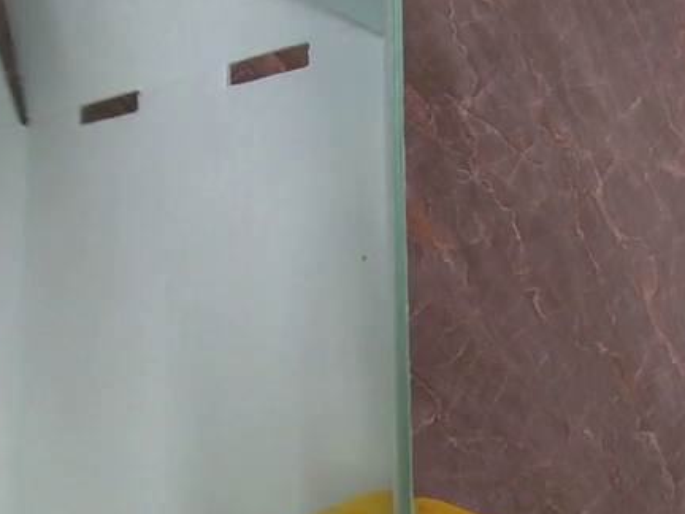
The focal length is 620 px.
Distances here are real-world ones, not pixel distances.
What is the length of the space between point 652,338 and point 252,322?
0.22m

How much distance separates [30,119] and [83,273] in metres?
0.04

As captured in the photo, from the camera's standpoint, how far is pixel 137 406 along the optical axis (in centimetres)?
15.6

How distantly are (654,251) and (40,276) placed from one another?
0.26 metres

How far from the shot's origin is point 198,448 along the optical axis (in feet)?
0.49

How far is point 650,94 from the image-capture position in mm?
306

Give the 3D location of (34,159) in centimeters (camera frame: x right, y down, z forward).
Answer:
(-7.7, -2.4, 16.7)

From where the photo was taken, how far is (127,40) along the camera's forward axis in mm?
174

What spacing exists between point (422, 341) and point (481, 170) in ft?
0.25

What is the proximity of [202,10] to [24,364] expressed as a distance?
0.10 metres

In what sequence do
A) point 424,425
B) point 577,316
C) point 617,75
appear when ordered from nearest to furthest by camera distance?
point 424,425 → point 577,316 → point 617,75

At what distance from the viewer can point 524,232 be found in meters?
0.26

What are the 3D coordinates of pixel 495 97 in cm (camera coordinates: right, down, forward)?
(6.5, -6.7, 25.9)

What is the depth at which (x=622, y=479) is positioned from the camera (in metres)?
0.26

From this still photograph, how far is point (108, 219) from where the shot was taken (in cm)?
16.6

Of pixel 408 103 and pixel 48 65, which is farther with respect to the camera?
pixel 408 103

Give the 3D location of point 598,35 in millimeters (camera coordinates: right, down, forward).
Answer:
(124, -107, 293)

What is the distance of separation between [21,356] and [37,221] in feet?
0.11

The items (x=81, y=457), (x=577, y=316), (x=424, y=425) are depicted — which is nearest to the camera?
(x=81, y=457)

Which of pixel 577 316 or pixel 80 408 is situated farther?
pixel 577 316

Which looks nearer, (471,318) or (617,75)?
(471,318)

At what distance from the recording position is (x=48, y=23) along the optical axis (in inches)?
6.79

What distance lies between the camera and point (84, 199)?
0.546 ft
